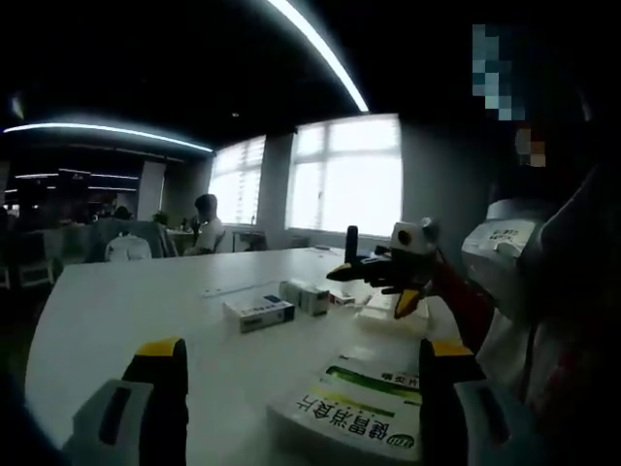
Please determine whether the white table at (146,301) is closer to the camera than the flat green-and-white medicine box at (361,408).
no
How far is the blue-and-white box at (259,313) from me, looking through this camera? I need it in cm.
35.4cm
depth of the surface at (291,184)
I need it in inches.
125.9in
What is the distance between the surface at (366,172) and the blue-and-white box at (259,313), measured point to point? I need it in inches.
104.3in
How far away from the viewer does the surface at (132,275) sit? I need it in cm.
51.9cm
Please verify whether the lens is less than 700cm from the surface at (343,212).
yes
